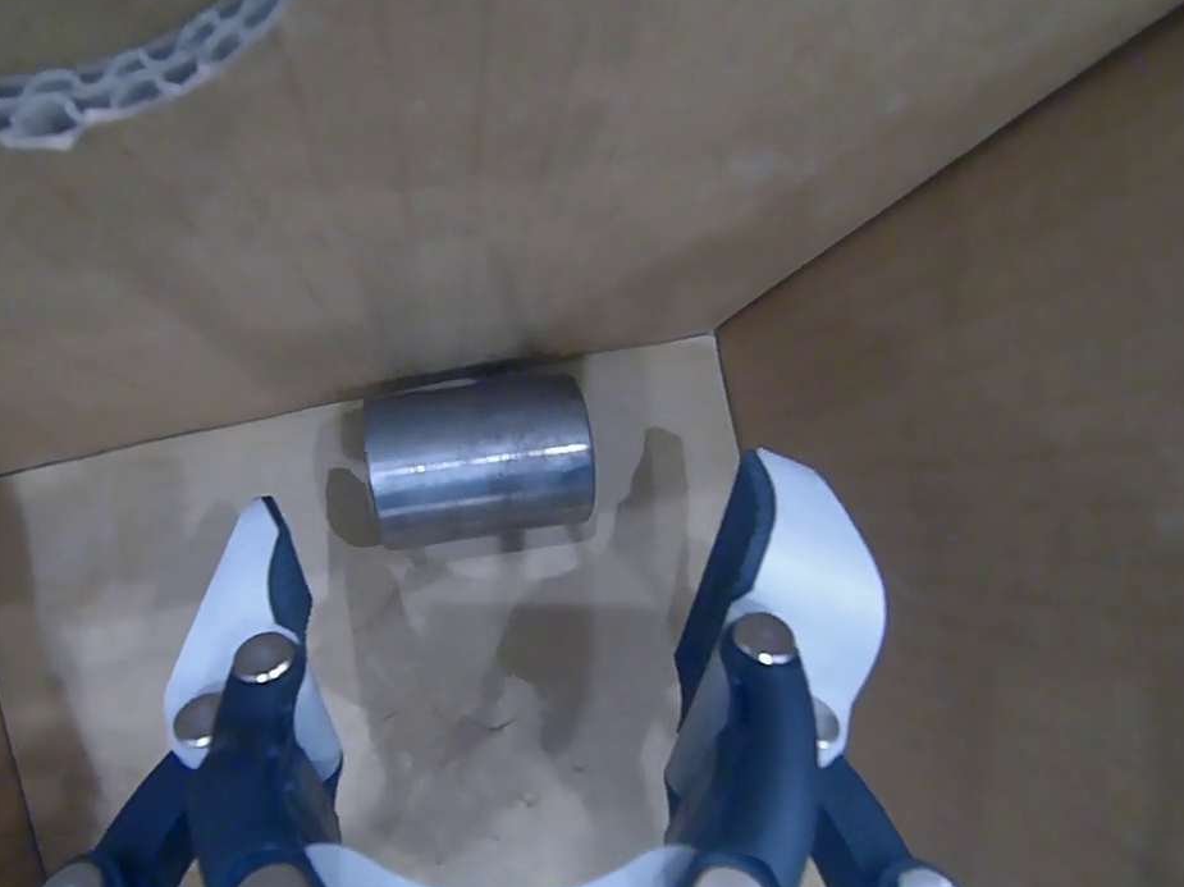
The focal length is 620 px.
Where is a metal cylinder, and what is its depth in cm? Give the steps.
Location: (478, 471)
Edge pixels: (366, 469), (592, 436)
Size in the image = sqrt((592 - 366)**2 + (469 - 436)**2) = 228 px
Actual size ~ 5.2 cm
Distance = focal length * actual size / size in the image = 620 * 5.2 / 228 = 14.1 cm
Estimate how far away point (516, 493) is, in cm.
14.4
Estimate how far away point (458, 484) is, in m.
0.142
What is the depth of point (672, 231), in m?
0.100
